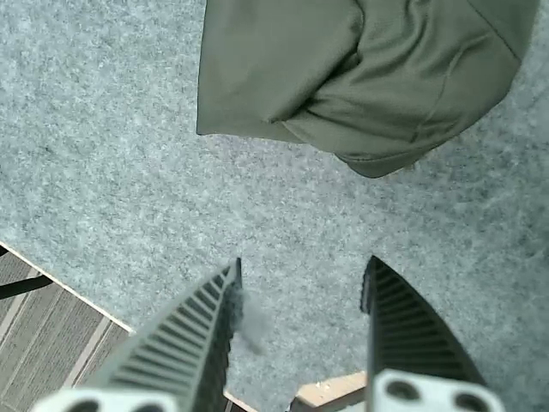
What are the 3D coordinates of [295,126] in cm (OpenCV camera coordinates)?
(1.2, -4.4, 21.0)

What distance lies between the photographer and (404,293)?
10.8 cm

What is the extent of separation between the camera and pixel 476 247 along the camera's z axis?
23.6 centimetres

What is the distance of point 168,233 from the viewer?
26.0 centimetres

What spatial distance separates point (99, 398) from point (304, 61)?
0.584ft

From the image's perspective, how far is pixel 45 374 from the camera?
1099 millimetres

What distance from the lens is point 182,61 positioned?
242 mm

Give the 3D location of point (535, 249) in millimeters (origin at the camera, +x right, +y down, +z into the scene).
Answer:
(158, 25, 233)

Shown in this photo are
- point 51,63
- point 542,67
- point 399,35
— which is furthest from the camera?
point 51,63

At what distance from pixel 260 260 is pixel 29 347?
1.133m

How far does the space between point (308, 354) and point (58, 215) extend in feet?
0.634

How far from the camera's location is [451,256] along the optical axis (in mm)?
238

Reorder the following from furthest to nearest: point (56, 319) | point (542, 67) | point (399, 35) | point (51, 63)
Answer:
point (56, 319), point (51, 63), point (542, 67), point (399, 35)

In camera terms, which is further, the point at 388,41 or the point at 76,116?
the point at 76,116

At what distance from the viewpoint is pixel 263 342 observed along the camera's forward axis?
263mm

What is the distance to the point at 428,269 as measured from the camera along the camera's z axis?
24.1cm

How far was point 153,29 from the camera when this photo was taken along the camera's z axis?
241mm

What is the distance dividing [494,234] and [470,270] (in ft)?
0.085

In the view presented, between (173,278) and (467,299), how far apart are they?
0.190 m

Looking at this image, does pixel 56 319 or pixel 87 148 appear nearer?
pixel 87 148

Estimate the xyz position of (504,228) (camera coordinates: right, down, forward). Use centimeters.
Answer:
(13.9, 1.3, 23.3)

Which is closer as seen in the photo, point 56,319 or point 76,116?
point 76,116

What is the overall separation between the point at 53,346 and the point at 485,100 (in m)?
1.221
